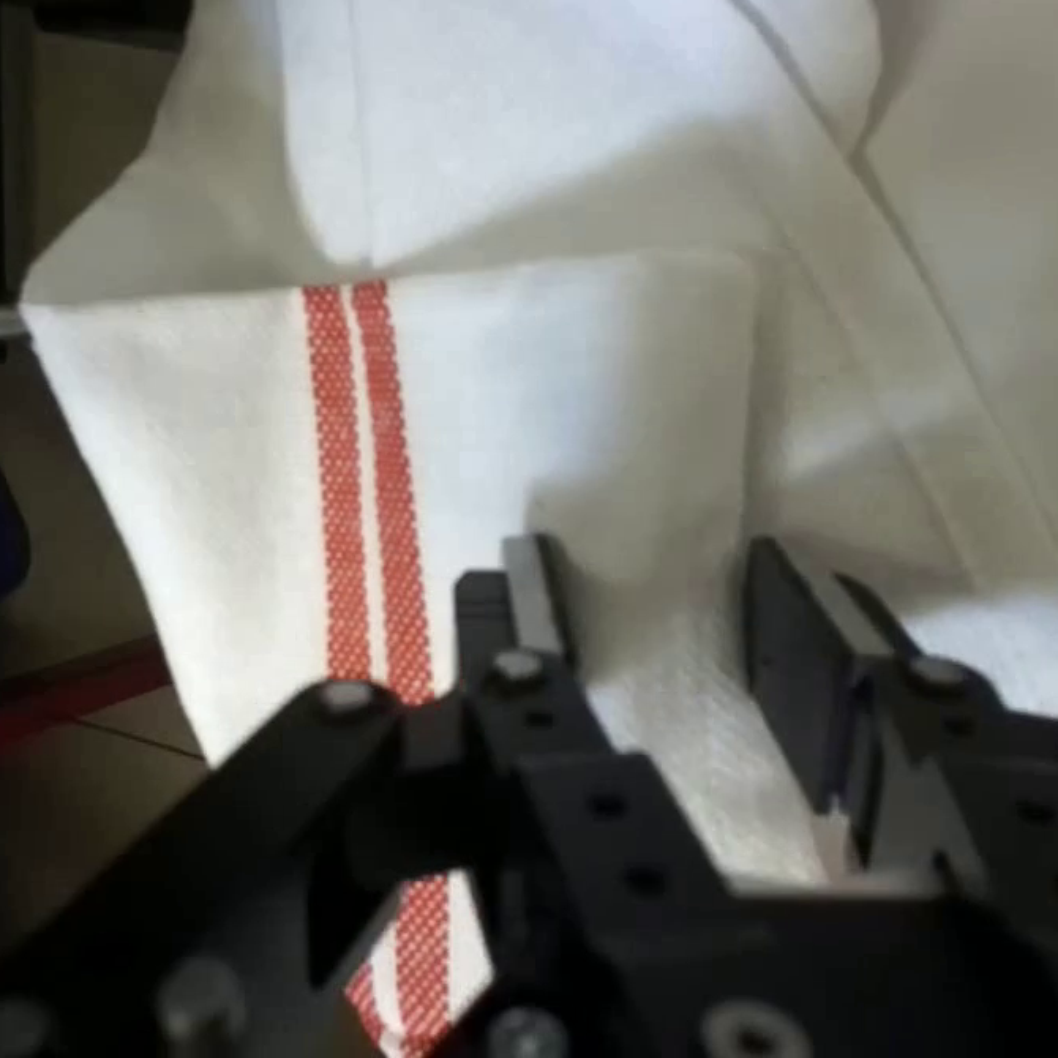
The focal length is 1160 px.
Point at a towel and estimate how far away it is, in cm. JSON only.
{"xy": [479, 294], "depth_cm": 17.5}
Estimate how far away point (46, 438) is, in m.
1.447
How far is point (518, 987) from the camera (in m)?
0.089
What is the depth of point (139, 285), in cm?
19.8
